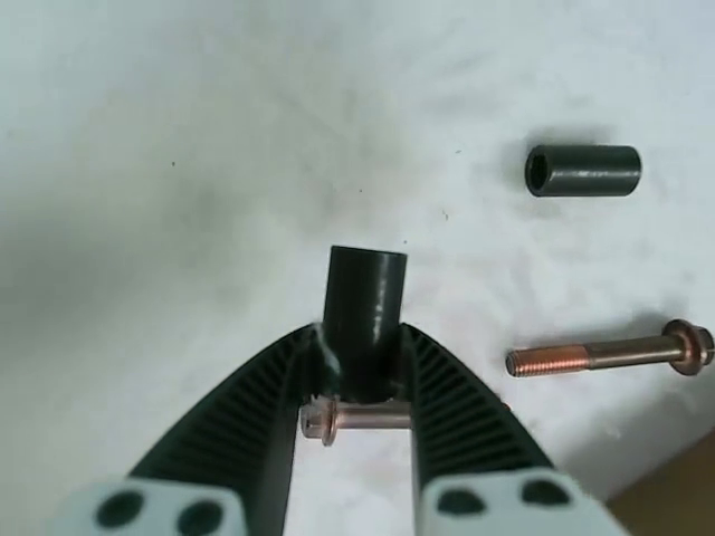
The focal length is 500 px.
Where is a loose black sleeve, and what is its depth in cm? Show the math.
Pixel: (582, 169)
Edges: (583, 145), (583, 195)
Size in the image = 195 - 145 = 50 px
Physical size: about 1.6 cm
Distance from the camera = focal length * physical size / size in the image = 500 * 1.6 / 50 = 16.0 cm
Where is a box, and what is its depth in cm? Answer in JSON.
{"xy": [683, 491], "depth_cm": 17.8}
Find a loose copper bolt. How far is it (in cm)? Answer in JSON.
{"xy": [609, 354], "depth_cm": 17.5}
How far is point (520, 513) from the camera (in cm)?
7.2
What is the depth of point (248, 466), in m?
0.09
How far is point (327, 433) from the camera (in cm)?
15.7
